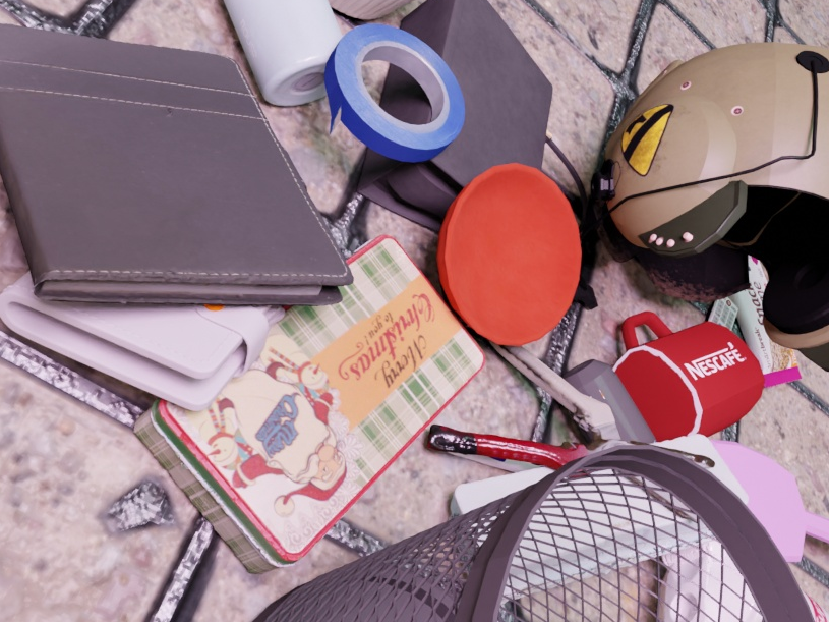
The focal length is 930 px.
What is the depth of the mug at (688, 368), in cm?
75.0
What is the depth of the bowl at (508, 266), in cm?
63.7
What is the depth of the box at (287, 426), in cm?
55.5
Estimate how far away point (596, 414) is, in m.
0.627
